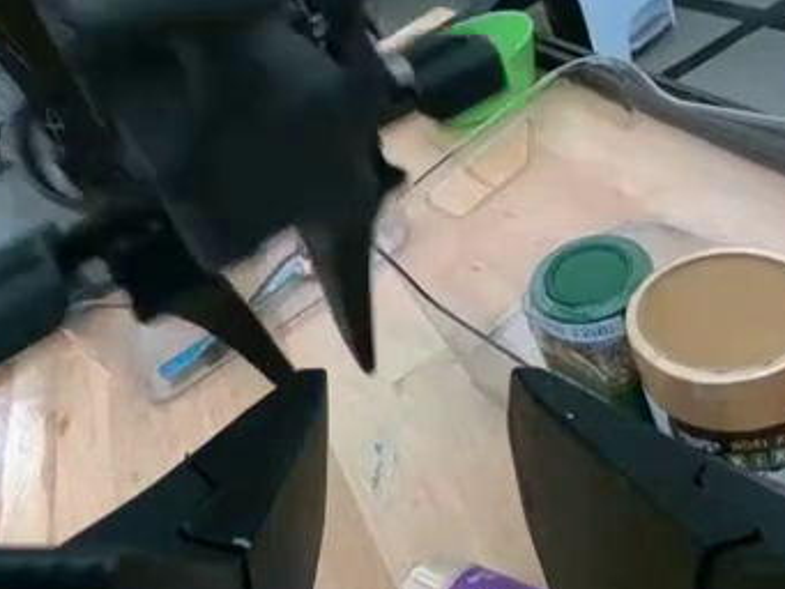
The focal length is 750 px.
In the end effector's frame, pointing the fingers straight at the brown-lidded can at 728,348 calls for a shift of 10.5 centimetres to the right and 4.6 centimetres down.
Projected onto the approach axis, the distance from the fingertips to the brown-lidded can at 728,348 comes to 10.7 centimetres.
